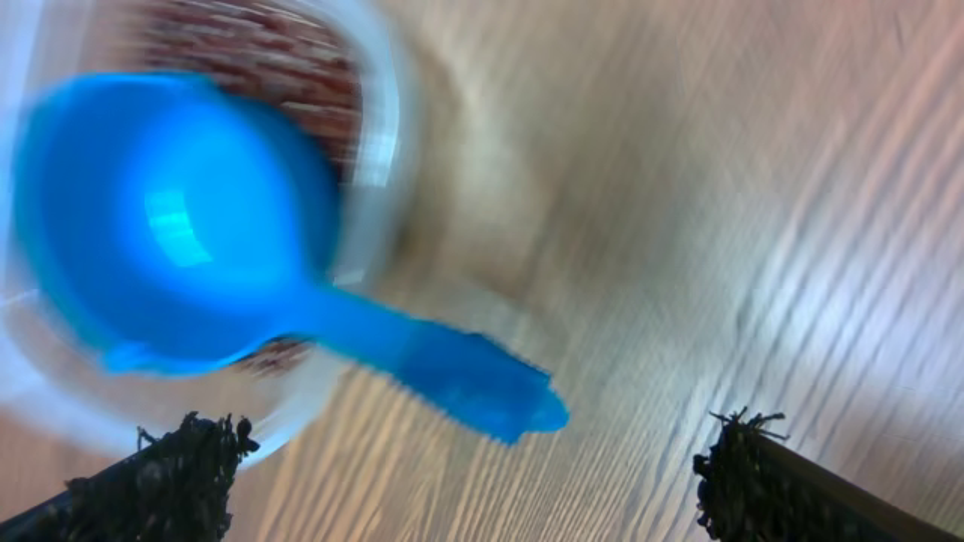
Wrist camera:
Judging by the wrist camera, the tool tip reaches alignment with the blue scoop by moving up.
The distance between the camera and the blue scoop comes out to 18 centimetres.
In the left-right direction, the blue scoop is displaced from the claw by 11 centimetres left.
